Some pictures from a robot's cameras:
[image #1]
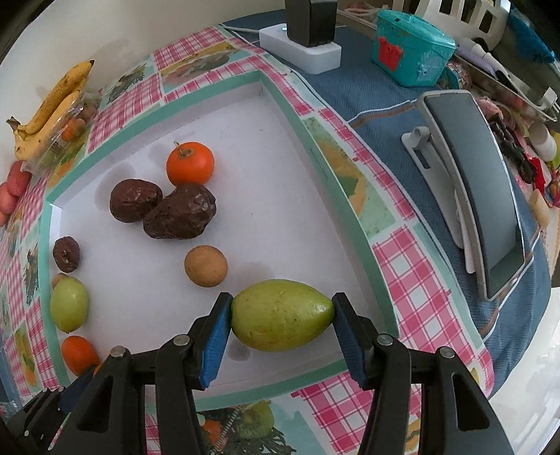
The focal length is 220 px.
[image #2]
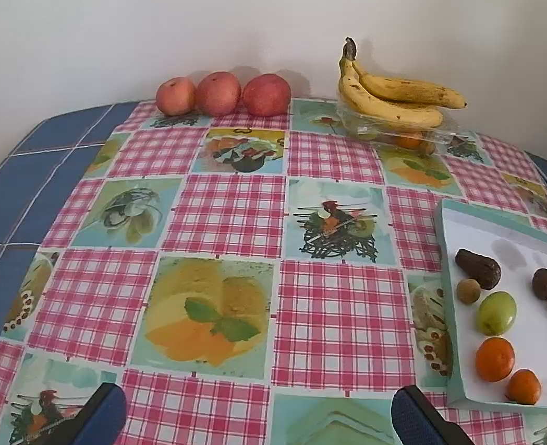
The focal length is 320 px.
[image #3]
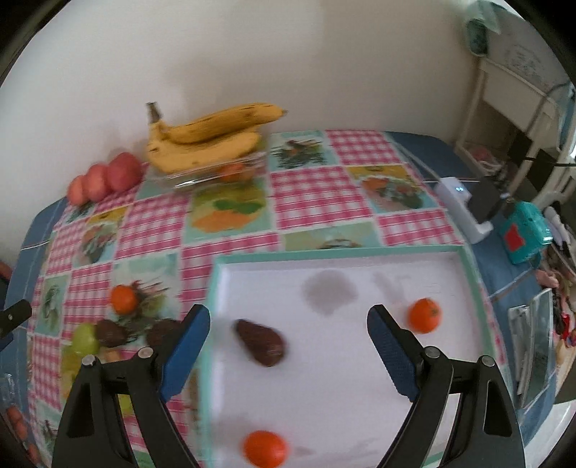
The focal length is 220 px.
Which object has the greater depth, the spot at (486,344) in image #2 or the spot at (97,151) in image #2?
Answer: spot at (97,151) in image #2
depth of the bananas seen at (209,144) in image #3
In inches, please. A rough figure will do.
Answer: 11
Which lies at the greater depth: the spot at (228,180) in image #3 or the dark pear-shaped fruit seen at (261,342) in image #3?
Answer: spot at (228,180) in image #3
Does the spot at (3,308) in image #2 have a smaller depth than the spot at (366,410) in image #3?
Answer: No.
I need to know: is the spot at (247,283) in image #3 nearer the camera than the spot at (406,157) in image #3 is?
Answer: Yes.
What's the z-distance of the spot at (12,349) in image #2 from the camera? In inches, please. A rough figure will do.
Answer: 9
